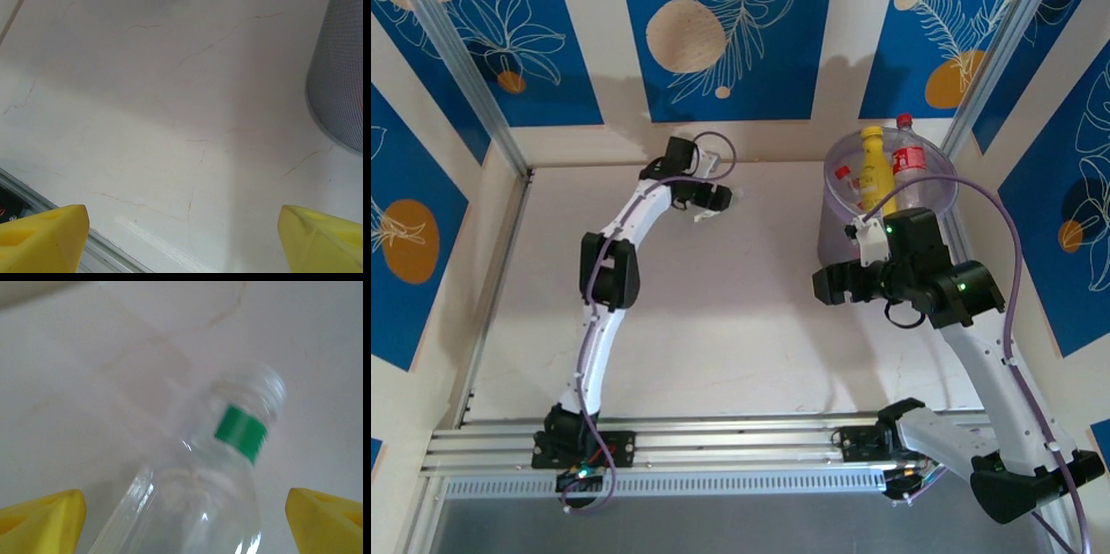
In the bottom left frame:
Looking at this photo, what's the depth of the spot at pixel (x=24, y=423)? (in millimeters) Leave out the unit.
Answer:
132
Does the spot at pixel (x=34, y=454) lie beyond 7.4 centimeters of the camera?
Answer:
yes
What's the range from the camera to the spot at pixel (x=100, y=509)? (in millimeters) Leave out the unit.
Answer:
127
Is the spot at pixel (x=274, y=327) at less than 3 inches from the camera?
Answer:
no
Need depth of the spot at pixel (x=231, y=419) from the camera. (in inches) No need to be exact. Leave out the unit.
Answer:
4
